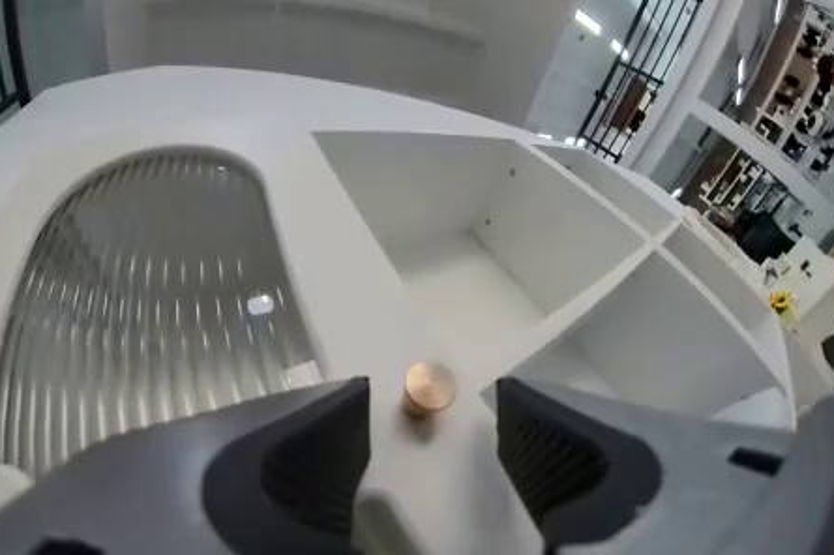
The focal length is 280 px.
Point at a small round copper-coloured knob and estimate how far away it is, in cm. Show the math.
Location: (430, 390)
Edges: (430, 362), (430, 415)
Size in the image = 415 − 362 = 53 px
Physical size ≈ 2.0 cm
Distance from the camera = focal length × physical size ÷ size in the image = 280 × 2.0 ÷ 53 = 10.6 cm
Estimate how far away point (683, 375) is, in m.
0.34
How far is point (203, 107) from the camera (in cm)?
77.9
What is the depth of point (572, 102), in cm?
580.3
